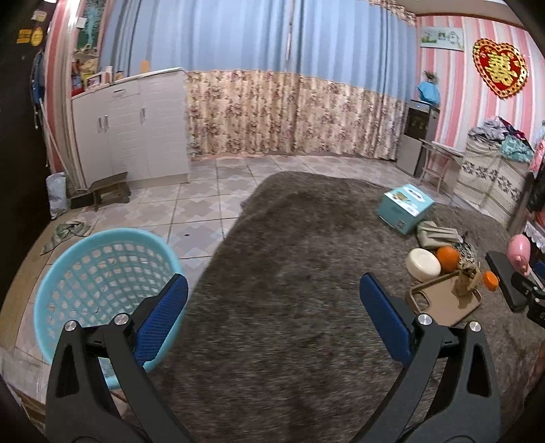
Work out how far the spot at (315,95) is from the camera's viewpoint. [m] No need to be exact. 2.04 m.
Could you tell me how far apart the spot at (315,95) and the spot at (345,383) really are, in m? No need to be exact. 2.48 m.
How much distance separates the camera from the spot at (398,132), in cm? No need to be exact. 243 cm.
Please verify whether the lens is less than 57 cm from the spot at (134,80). No.
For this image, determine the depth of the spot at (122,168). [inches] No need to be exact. 53 in.
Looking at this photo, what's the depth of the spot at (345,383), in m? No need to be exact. 0.13 m.
